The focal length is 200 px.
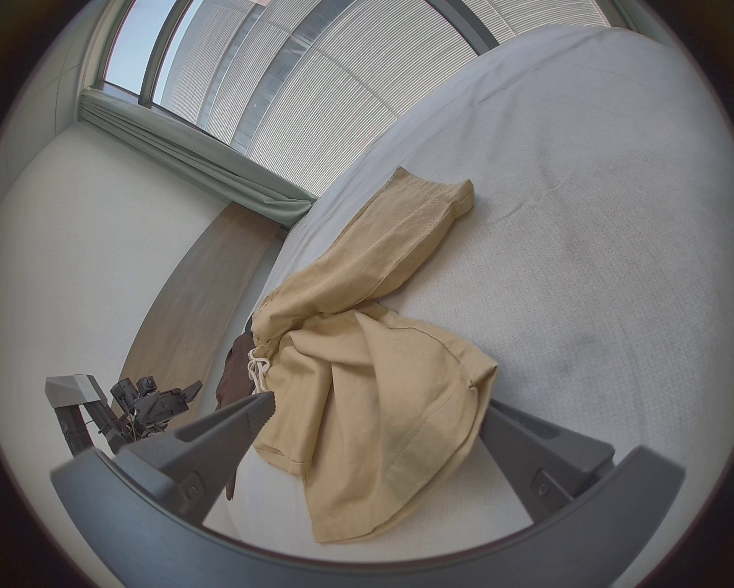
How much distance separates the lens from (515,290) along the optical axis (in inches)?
4.03

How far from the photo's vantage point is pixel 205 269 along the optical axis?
88.1 cm

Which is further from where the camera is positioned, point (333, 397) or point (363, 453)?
point (333, 397)

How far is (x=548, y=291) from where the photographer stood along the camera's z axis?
85 millimetres

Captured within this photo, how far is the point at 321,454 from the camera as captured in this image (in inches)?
6.26

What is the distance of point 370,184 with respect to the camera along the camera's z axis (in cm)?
43.8

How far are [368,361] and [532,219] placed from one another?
0.548 feet

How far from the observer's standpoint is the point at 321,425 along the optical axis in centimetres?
18.0

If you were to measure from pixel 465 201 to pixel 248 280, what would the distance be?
1.160 metres

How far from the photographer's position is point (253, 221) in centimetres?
117.9

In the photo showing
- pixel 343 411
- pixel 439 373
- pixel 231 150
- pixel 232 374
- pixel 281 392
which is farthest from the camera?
pixel 231 150

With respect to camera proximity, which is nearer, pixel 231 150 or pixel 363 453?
pixel 363 453

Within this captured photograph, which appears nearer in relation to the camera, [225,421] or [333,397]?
[225,421]

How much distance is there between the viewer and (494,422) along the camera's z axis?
62 millimetres

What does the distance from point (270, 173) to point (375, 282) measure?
123.5cm

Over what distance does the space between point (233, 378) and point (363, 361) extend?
1.505 feet

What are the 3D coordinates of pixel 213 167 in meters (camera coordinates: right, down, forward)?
(-0.907, -0.759, 0.872)

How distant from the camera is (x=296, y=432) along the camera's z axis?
6.81 inches

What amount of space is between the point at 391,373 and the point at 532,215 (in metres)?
0.145

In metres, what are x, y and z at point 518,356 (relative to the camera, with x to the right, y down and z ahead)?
(0.081, 0.033, 0.086)

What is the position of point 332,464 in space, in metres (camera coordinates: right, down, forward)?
(-0.030, 0.153, 0.143)

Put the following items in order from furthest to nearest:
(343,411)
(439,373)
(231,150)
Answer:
(231,150) → (343,411) → (439,373)

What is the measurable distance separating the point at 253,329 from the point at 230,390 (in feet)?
0.774
